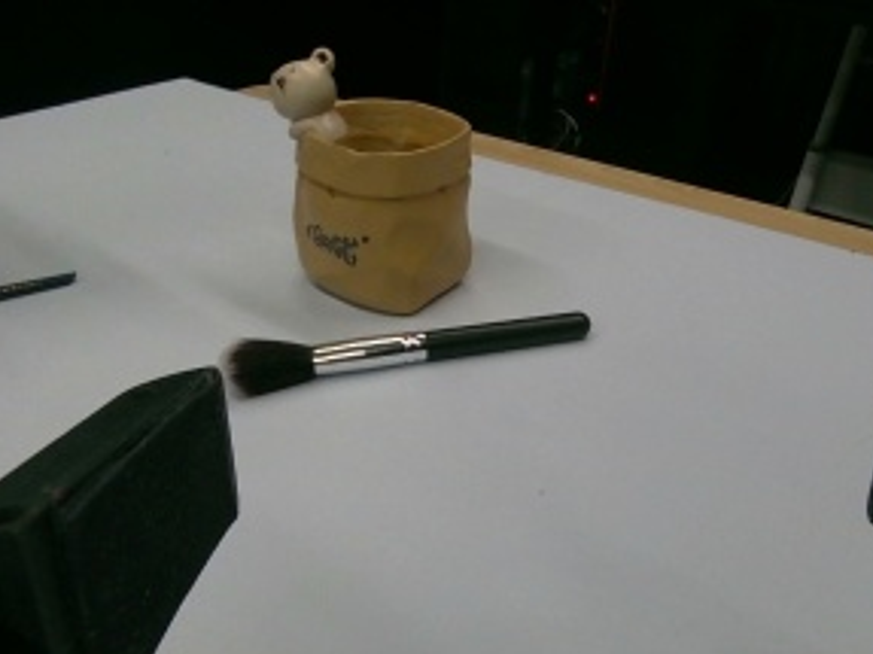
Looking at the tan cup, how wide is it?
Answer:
Just about 7.8 cm.
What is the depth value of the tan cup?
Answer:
I'd say 26.6 cm.
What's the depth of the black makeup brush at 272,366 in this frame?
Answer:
The camera is 25.2 cm from the black makeup brush at 272,366.
